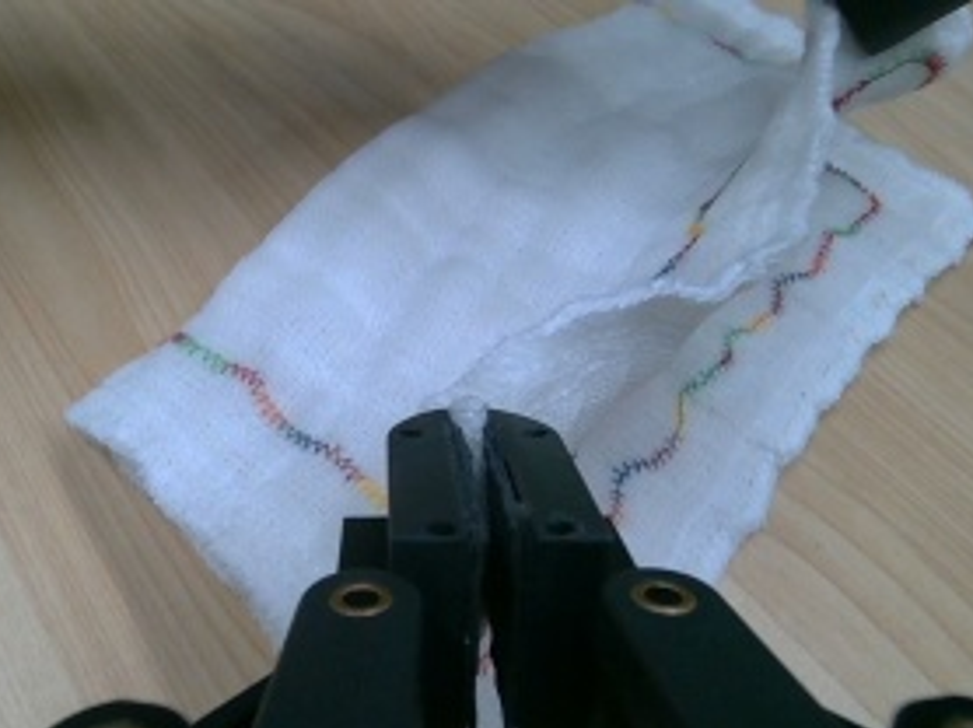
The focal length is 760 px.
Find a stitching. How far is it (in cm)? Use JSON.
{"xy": [638, 463], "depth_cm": 18.8}
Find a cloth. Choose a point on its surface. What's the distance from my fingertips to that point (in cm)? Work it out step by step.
Where the fingertips would meet: pixel (464, 463), depth ≈ 11.2 cm
Cloth: pixel (621, 253), depth ≈ 21.5 cm
Ahead = object depth - fingertip depth = 21.5 - 11.2 = 10.3 cm
Right of the fingertips ≈ 5.2 cm
Down from the fingertips ≈ -5.3 cm
Straight-line distance = √(ahead² + right² + down²) = √(10.3² + 5.2² + (-5.3)²) = 12.7 cm
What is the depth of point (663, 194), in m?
0.230
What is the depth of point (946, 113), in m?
0.294
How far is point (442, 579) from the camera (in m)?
0.077
